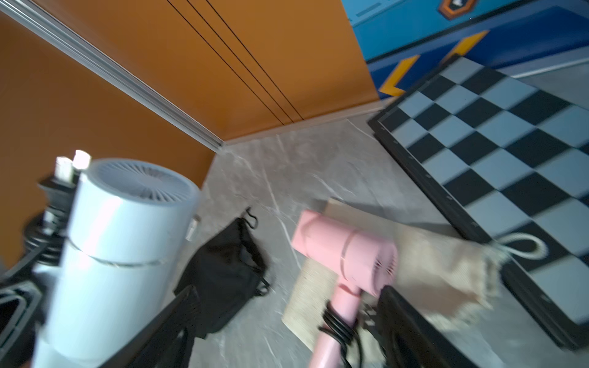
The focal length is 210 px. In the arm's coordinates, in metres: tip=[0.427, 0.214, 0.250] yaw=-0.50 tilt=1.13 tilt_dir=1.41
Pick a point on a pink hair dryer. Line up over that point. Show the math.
Pink hair dryer: at (344, 248)
Where the gripper would land: (397, 311)
Offset right in the image: about -0.033 m
Offset up in the image: about 0.063 m
Image right, in the arm's axes = (cos(yaw), sin(yaw)) = (cos(-0.50), sin(-0.50)) = (0.878, -0.479)
Image up, in the arm's axes = (-sin(yaw), cos(yaw)) = (0.479, 0.878)
Move = offset right * image right + offset up * image up = -0.033 * (0.878, -0.479) + 0.063 * (0.479, 0.878) = (0.001, 0.071) m
New position = tip + move = (0.427, 0.214) + (0.001, 0.071) = (0.428, 0.285) m
Length of the move = sqrt(0.001^2 + 0.071^2) = 0.071 m
Lined up before moving (within 0.02 m)? 0.071 >= 0.02, so no
